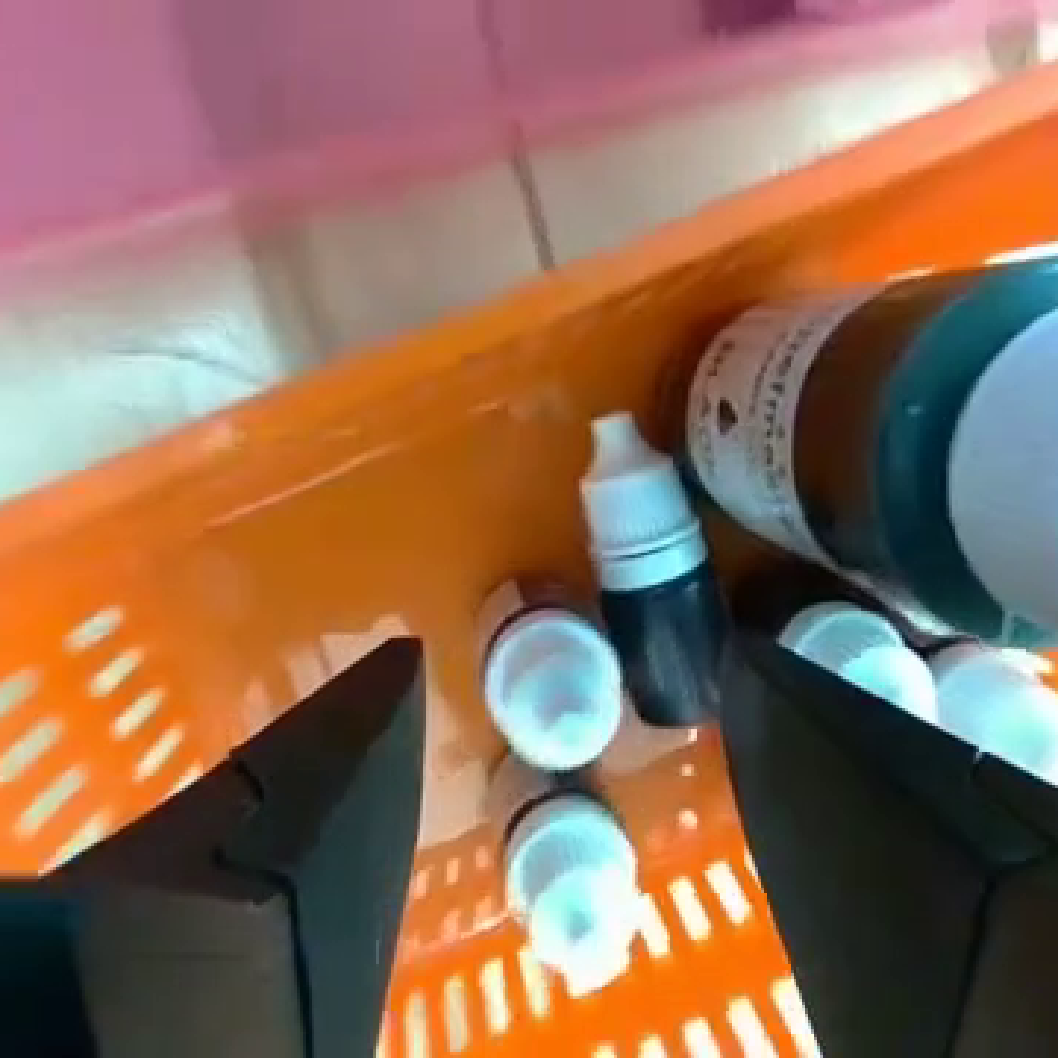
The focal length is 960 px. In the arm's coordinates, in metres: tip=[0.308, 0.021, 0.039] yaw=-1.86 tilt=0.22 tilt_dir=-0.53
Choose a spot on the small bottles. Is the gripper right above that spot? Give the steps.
Small bottles: pixel (633, 574)
Where the gripper would land: (579, 648)
Error right in the image ~ 0.011 m
Error up in the image ~ 0.006 m
Image right, in the arm's axes = (cos(yaw), sin(yaw)) = (cos(-1.86), sin(-1.86)) = (-0.285, -0.958)
Image up, in the arm's axes = (-sin(yaw), cos(yaw)) = (0.958, -0.285)
Move = error right * image right + error up * image up = 0.011 * (-0.285, -0.958) + 0.006 * (0.958, -0.285) = (0.003, -0.012) m
Target = tip + move = (0.308, 0.021) + (0.003, -0.012) = (0.311, 0.009) m
Length of the move = sqrt(0.003**2 + (-0.012)**2) = 0.012 m
Lined up (within 0.02 m)? 0.012 < 0.02, so yes
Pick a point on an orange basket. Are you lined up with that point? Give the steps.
Orange basket: pixel (13, 706)
Where the gripper would land: (579, 648)
Error right in the image ~ -0.070 m
Error up in the image ~ -0.005 m
Image right, in the arm's axes = (cos(yaw), sin(yaw)) = (cos(-1.86), sin(-1.86)) = (-0.285, -0.958)
Image up, in the arm's axes = (-sin(yaw), cos(yaw)) = (0.958, -0.285)
Move = error right * image right + error up * image up = -0.070 * (-0.285, -0.958) + (-0.005) * (0.958, -0.285) = (0.015, 0.068) m
Target = tip + move = (0.308, 0.021) + (0.015, 0.068) = (0.323, 0.089) m
Length of the move = sqrt(0.015**2 + 0.068**2) = 0.070 m
Lined up (within 0.02 m)? 0.070 >= 0.02, so no
